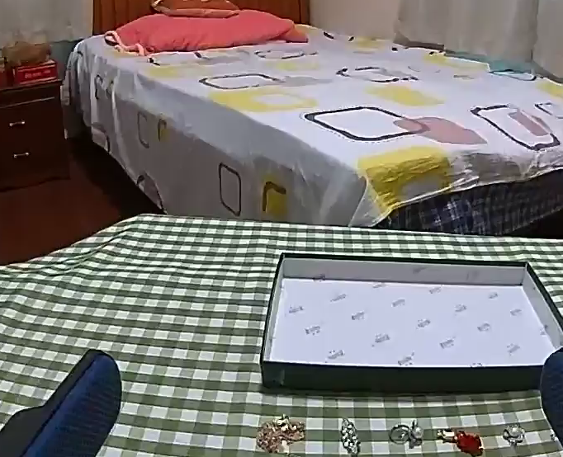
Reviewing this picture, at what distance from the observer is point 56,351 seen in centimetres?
51.3

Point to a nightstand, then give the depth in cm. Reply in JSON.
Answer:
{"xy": [19, 134], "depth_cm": 206.5}

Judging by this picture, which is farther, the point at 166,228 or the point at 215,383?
the point at 166,228

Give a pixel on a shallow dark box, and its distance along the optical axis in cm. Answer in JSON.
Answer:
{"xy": [406, 380], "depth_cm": 46.2}

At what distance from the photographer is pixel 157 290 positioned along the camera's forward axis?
632 millimetres

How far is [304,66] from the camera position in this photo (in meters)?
1.772

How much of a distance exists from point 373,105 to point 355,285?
0.716 m

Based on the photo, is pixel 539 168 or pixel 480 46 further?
pixel 480 46

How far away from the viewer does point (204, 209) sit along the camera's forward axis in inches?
52.27

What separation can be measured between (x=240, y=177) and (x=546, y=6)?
1.532m

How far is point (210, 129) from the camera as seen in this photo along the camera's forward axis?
1215 mm

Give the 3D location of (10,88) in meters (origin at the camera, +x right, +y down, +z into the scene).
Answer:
(-1.213, -0.600, 1.965)

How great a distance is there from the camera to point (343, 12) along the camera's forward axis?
9.236ft

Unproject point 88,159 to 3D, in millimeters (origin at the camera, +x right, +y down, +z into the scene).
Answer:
(-1001, -347, 2486)

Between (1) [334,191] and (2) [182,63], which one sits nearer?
(1) [334,191]

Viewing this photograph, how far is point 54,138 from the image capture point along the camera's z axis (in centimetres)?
216.8

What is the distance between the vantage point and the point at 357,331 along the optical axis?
0.562m

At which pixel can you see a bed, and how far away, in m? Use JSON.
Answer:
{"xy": [349, 126], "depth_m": 1.037}

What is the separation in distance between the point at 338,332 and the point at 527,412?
22.4cm

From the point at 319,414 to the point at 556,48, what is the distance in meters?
1.912

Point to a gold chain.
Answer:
[281,431]
